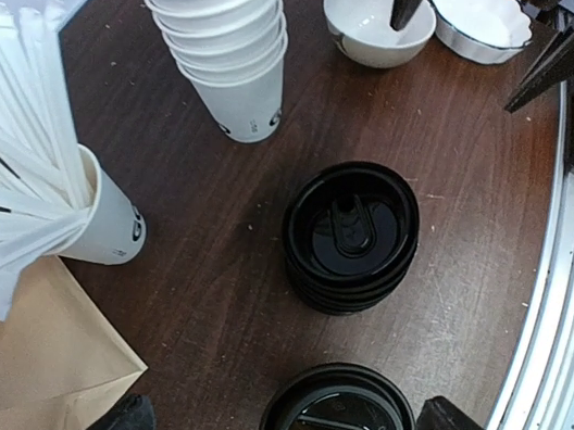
Input: Compute the depth of the spot at pixel (333,58) in camera coordinates.
[A] 3.997 m
[B] 0.387 m
[C] 1.835 m
[D] 0.842 m
Output: B
Input: Compute the depth of the spot at pixel (17,307) in camera coordinates.
[A] 0.093 m
[B] 0.202 m
Output: B
Input: Compute the depth of the brown paper bag located at (1,384) in camera coordinates.
[A] 0.139 m
[B] 0.285 m
Output: A
